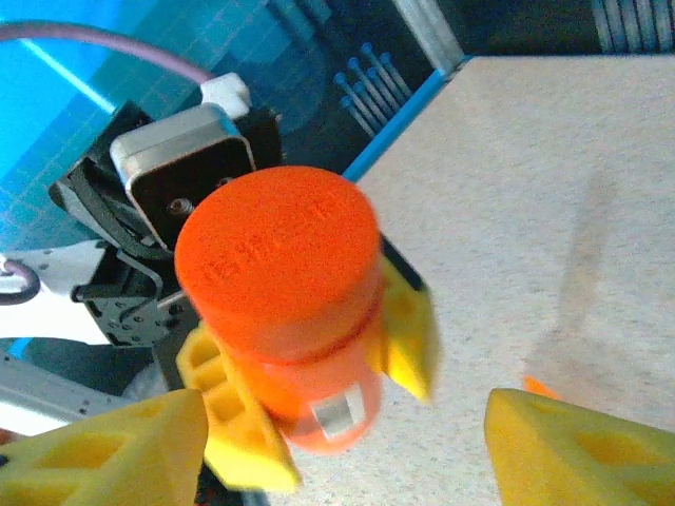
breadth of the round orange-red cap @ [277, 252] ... 47 mm
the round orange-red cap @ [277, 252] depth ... 95 mm
